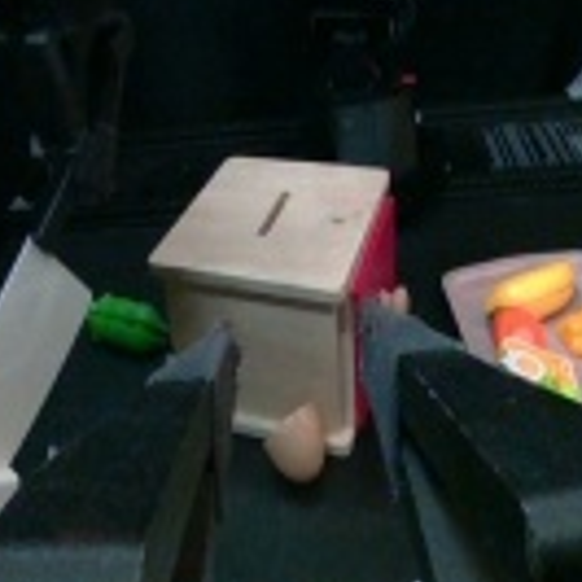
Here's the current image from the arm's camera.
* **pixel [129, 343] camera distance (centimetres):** 60.6
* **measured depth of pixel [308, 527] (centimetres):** 46.8
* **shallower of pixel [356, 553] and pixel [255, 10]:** pixel [356, 553]
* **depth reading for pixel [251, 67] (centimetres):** 91.2
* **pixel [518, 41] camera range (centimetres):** 87.0
